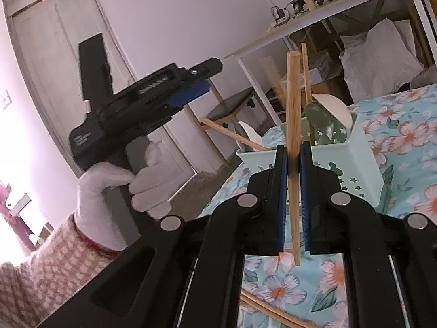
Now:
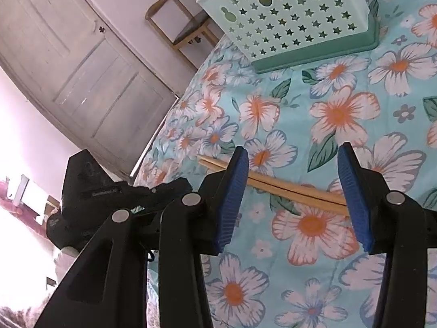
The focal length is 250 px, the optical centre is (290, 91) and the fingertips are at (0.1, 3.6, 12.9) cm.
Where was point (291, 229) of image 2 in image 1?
out of view
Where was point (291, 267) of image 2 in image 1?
out of view
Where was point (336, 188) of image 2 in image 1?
[330, 327]
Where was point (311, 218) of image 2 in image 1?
out of view
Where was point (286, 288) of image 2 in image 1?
out of view
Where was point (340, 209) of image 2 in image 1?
out of view
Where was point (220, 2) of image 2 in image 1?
[258, 162]
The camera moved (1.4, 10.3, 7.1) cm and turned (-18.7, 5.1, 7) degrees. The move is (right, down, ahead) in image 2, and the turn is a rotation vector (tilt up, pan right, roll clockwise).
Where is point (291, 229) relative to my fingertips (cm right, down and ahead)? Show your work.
Same point in image 1: out of view, so can't triangulate
Estimated depth ≈ 17.0 cm
Right of the camera ≈ 0.0 cm
Down from the camera ≈ 10.5 cm
Offset = (right, down, depth) − fingertips = (0.0, 10.5, 17.0) − (0.1, 3.6, 12.9) = (-0.1, 6.9, 4.1) cm
Between the fingers? no
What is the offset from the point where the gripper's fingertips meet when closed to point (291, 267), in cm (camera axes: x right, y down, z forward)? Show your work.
Same point in image 1: out of view, so can't triangulate
Estimated depth ≈ 14.5 cm
Right of the camera ≈ 0.1 cm
Down from the camera ≈ 12.4 cm
Offset = (right, down, depth) − fingertips = (0.1, 12.4, 14.5) − (0.1, 3.6, 12.9) = (0.0, 8.8, 1.6) cm
Between the fingers? no
